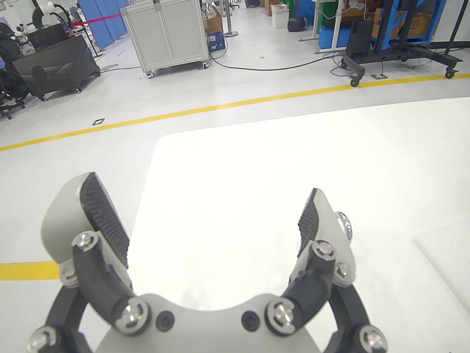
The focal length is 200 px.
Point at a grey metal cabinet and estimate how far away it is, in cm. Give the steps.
Pixel: (167, 36)
Edges: (132, 41), (204, 23)
Apparent span = sqrt((204 - 132)^2 + (41 - 23)^2) = 74 px
Physical span: about 97.6 cm
Distance from the camera = focal length * physical span / apparent span = 200 * 97.6 / 74 = 263.8 cm
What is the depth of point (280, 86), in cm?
200.0
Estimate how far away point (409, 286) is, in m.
0.202
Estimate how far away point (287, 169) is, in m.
0.343
